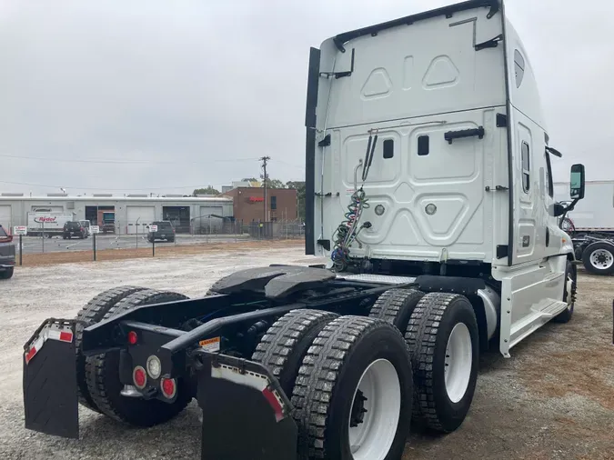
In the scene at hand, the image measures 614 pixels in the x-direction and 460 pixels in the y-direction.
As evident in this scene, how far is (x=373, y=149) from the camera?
19.0ft

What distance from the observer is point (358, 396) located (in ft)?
9.83

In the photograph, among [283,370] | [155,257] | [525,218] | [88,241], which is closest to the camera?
[283,370]

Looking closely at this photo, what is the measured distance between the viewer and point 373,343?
2947 mm

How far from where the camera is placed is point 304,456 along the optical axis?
256cm

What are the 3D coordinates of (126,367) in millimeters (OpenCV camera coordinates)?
(-1164, 891, 3291)

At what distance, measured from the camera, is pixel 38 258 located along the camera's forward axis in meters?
22.4

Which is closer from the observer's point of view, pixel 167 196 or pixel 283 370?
pixel 283 370

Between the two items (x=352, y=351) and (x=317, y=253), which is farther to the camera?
(x=317, y=253)

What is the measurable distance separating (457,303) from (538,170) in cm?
271

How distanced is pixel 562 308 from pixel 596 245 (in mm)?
10081

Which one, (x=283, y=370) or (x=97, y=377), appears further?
(x=97, y=377)

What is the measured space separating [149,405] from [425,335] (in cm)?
215

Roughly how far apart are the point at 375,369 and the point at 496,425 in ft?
5.07

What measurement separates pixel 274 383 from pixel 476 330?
102 inches

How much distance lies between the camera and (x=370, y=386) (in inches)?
126

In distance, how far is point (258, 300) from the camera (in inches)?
175

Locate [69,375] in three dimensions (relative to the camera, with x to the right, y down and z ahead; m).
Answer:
(-1.44, 0.88, 3.10)

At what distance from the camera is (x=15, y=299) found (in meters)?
10.4

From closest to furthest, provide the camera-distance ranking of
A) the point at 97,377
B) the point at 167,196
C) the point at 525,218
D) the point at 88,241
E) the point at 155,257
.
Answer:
1. the point at 97,377
2. the point at 525,218
3. the point at 155,257
4. the point at 88,241
5. the point at 167,196

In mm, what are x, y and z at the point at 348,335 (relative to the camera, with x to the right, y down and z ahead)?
(235, 594, 2854)

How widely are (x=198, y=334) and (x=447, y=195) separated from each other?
3.41 metres

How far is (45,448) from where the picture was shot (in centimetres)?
359
